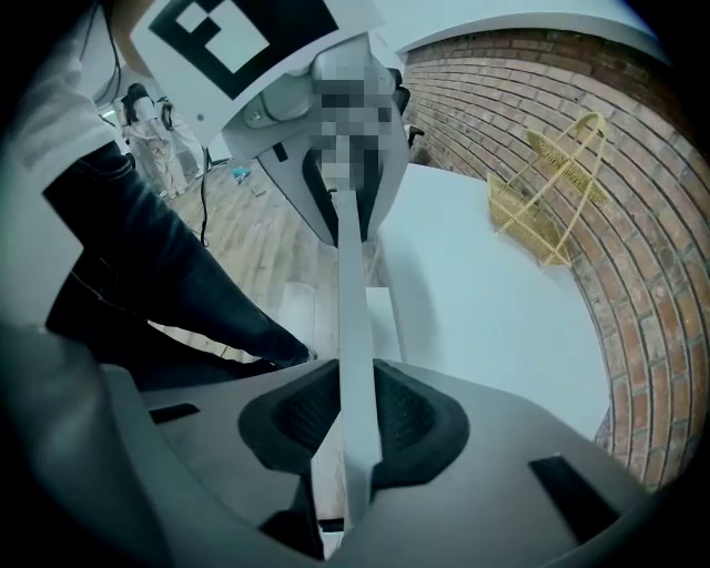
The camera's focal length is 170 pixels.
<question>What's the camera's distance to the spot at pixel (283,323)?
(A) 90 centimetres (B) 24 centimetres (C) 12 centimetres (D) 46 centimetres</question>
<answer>(A) 90 centimetres</answer>
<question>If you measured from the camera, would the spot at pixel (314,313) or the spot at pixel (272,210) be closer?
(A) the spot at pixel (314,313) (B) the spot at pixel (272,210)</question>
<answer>(A) the spot at pixel (314,313)</answer>
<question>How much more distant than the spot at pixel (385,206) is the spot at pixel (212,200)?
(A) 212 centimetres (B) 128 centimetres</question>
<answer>(B) 128 centimetres</answer>
